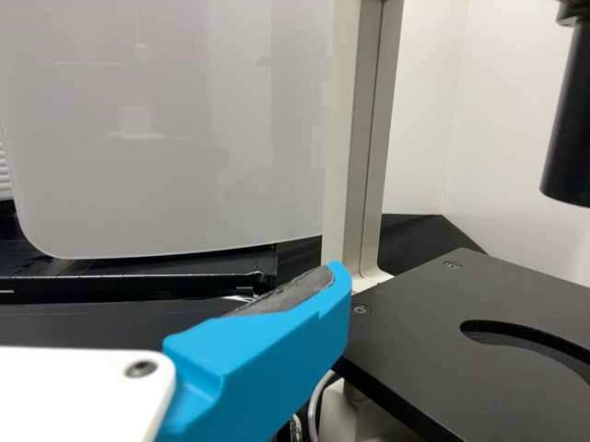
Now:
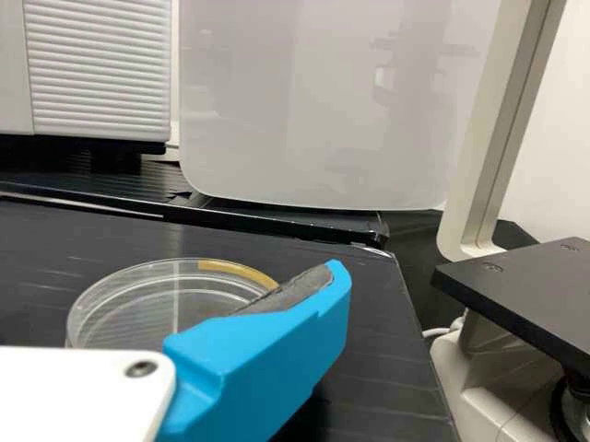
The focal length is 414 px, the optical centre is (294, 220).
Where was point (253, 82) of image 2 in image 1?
[91, 128]
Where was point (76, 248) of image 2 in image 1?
out of view
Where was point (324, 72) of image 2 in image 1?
[172, 107]
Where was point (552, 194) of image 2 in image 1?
[471, 185]
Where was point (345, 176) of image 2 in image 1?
[223, 214]
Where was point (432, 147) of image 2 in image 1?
[312, 170]
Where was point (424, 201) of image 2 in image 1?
[316, 226]
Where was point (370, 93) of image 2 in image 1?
[231, 123]
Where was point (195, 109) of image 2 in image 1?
[26, 167]
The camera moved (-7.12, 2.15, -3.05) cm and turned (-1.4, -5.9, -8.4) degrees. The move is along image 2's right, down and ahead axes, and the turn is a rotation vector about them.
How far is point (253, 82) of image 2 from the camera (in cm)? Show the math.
In image 1: (91, 128)
Lens distortion: small
With the camera's turn undone = (91, 128) rotated by (1.4, 5.9, 8.4) degrees = (156, 97)
Shift in x = 156 − 253 = -97 px
Pixels from centre = 156 − 294 = -138 px
Depth = (focal length × move right − pixels from centre × move ahead) / shift = (414 × (-7.12) − (-138) × (-3.05)) / (-97) = (-2947.68 − 420.9) / (-97) = -3368.58 / (-97) = 34.7 cm
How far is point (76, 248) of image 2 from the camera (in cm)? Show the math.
In image 1: out of view, so can't triangulate
Estimated depth ≈ 26.2 cm
